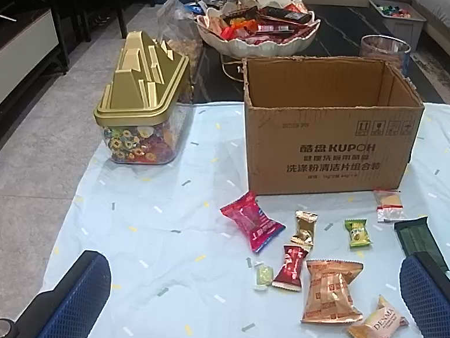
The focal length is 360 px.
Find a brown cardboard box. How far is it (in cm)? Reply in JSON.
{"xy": [335, 123], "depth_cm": 43.5}
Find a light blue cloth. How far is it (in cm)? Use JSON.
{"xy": [183, 331], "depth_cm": 35.7}
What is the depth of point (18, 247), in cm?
90.8
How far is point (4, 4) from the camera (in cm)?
145.1
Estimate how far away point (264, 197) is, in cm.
51.5
